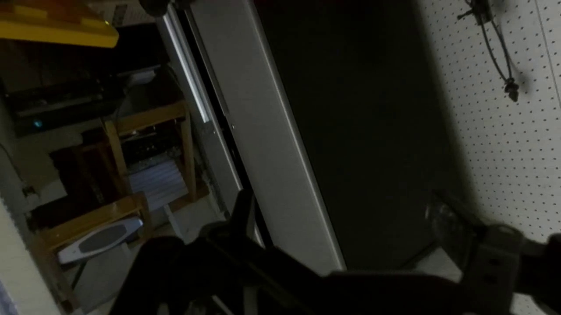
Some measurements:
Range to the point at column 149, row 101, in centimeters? That's 202.4 cm.
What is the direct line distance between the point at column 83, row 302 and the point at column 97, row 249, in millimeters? Looks like 382 mm.
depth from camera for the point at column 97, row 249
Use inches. I'd estimate 65.1 in.
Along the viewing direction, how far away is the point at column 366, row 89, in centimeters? Approximately 83.4 cm.
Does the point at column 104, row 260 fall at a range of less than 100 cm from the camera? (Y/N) N
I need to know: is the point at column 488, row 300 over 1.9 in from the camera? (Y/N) Y
